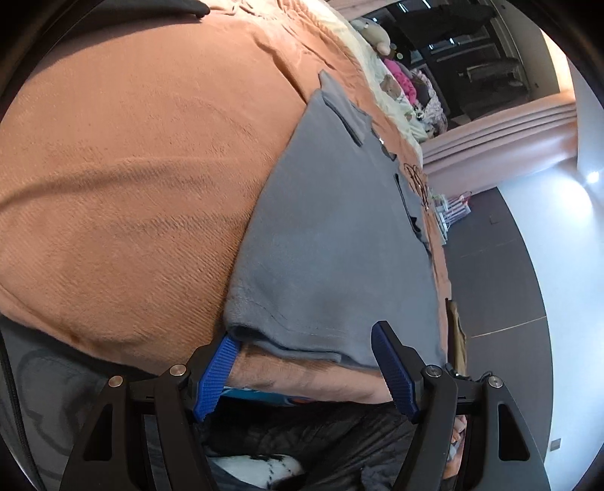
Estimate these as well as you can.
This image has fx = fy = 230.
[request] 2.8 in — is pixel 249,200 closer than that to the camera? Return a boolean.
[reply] False
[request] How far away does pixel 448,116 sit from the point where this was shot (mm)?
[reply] Approximately 1871 mm.
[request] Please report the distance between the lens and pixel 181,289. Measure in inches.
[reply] Approximately 3.8 in.
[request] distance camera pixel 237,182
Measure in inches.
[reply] Approximately 5.7 in.
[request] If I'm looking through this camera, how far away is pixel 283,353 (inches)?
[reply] Approximately 4.6 in.
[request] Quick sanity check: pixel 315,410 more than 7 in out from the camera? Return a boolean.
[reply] True
